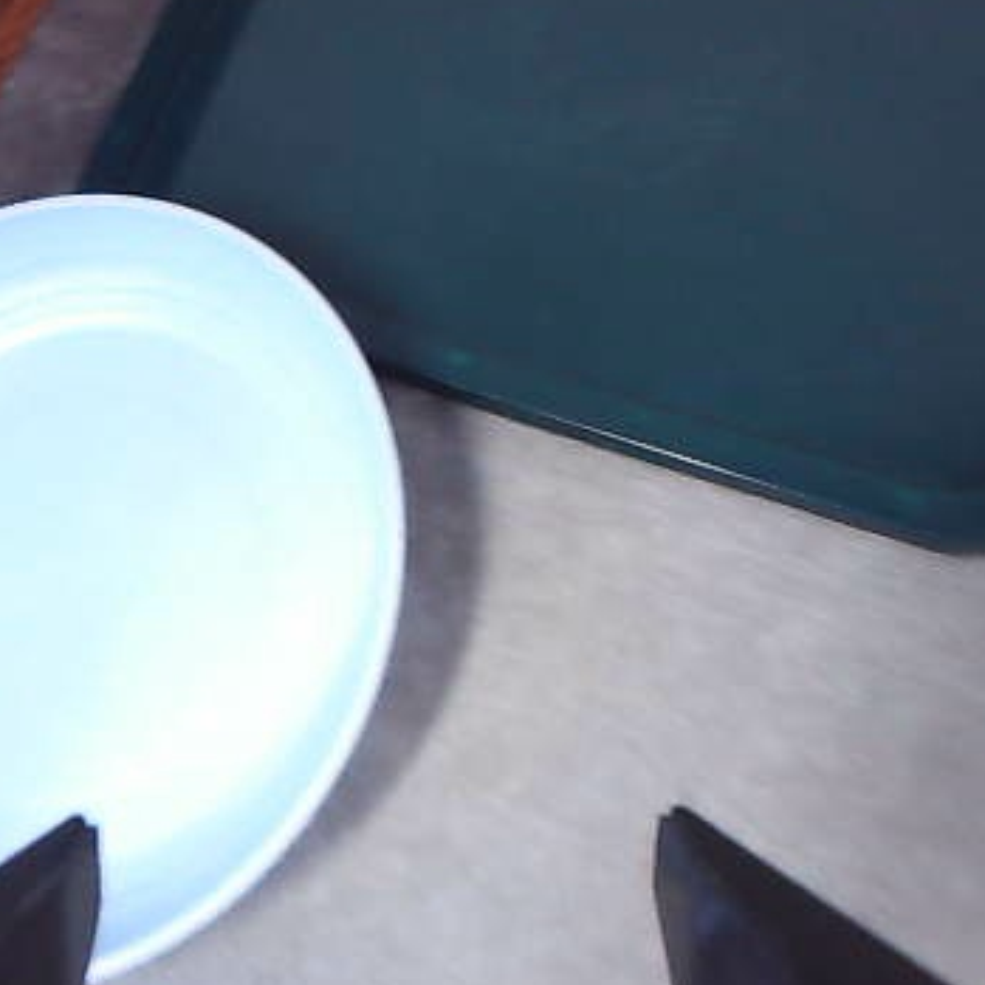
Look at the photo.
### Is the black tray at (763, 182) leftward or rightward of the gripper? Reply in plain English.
Relative to the end effector, the black tray at (763, 182) falls on the right.

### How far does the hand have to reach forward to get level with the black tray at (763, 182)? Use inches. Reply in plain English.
Measured along the approach axis, the fingertips are short of the black tray at (763, 182) by 8.4in.

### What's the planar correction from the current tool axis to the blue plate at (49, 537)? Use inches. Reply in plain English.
In the gripper's frame, pointing the fingers straight at the blue plate at (49, 537) calls for a shift of 3.4in to the left and 1.9in down.

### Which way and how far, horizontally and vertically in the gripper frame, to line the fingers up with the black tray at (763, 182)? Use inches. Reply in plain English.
In the gripper's frame, pointing the fingers straight at the black tray at (763, 182) calls for a shift of 3.6in to the right and 1.7in up.

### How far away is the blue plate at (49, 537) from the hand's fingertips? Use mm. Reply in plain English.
The separation between the fingertips and the blue plate at (49, 537) measures 235mm.

